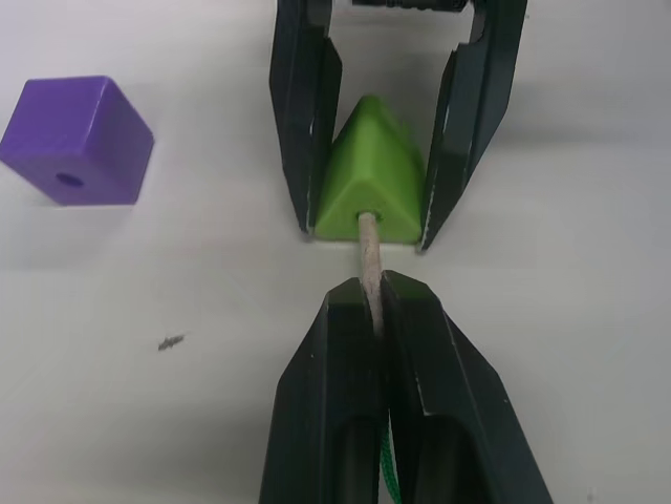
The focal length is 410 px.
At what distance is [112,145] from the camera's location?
12.4cm

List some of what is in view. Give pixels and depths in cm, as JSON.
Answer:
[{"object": "light green block", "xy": [370, 179], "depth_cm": 10.4}]

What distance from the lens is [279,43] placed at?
10.9 cm

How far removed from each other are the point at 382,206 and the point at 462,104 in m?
0.032

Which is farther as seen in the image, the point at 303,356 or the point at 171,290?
the point at 171,290

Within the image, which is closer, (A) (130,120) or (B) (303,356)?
(B) (303,356)

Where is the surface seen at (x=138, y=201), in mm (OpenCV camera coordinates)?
(-66, -17, 138)

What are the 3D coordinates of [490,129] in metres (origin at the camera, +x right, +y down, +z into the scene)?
(0.038, -0.030, 0.101)

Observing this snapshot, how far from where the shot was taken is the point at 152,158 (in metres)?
0.145

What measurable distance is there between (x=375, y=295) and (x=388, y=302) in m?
0.014

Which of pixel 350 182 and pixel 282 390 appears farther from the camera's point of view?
pixel 350 182

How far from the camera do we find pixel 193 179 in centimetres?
14.0

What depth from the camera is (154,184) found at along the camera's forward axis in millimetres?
140

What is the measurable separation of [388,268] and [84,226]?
0.101m

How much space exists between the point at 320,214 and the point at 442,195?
0.034 meters

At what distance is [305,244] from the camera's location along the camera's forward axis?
0.408 ft

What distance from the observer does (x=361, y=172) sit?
0.343 ft

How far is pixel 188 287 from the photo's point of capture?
123 mm
